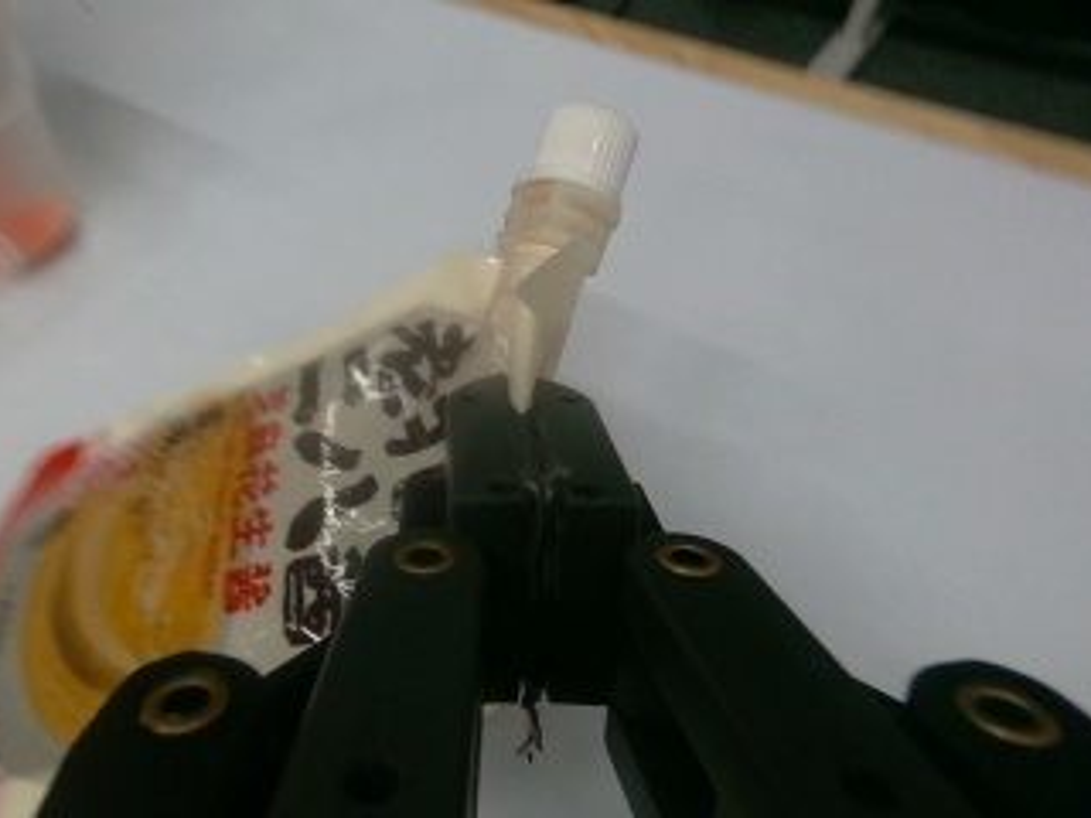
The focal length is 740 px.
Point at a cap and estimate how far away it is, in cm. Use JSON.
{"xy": [588, 144], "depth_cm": 10.3}
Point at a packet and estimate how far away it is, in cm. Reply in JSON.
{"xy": [315, 434], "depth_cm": 12.1}
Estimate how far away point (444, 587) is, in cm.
6.8
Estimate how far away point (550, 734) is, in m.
0.140
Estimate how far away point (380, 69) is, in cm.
29.4
